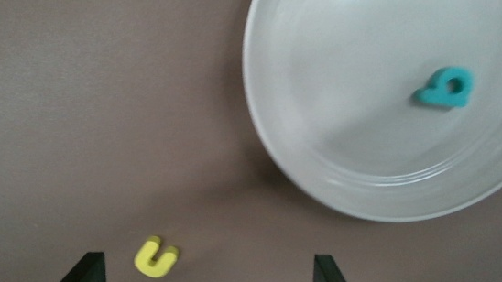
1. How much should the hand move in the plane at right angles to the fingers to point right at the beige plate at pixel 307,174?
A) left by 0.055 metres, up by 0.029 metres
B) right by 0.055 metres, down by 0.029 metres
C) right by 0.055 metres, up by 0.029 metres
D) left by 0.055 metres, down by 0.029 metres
C
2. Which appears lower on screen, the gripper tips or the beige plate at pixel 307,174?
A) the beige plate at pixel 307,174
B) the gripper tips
B
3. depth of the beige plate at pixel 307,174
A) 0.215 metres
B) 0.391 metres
A
